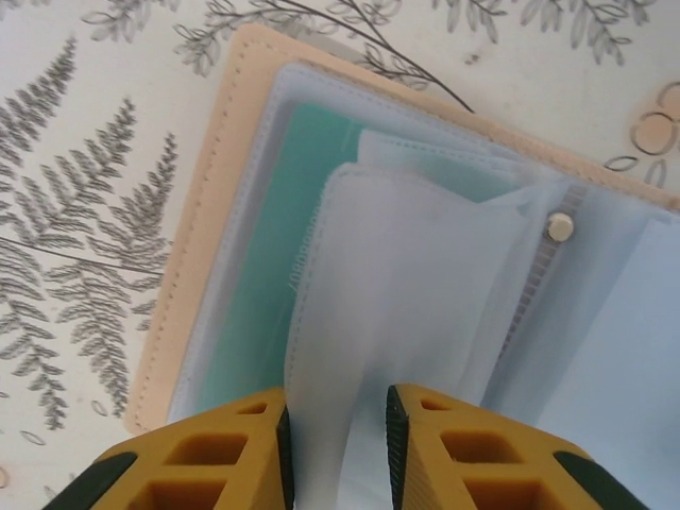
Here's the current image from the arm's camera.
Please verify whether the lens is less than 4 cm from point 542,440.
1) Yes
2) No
2
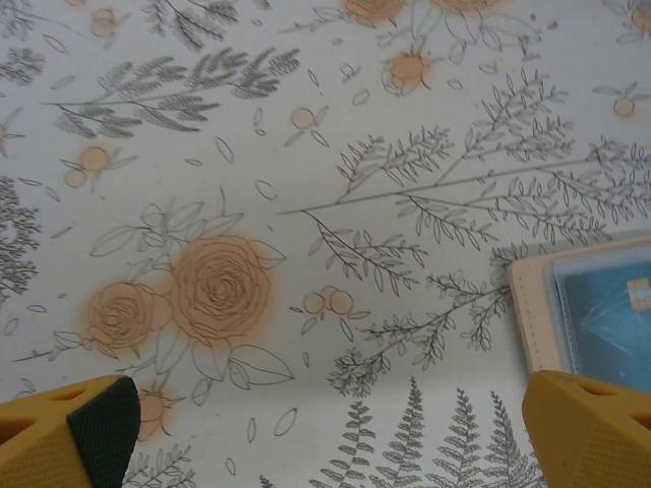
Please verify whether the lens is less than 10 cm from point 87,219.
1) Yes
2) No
2
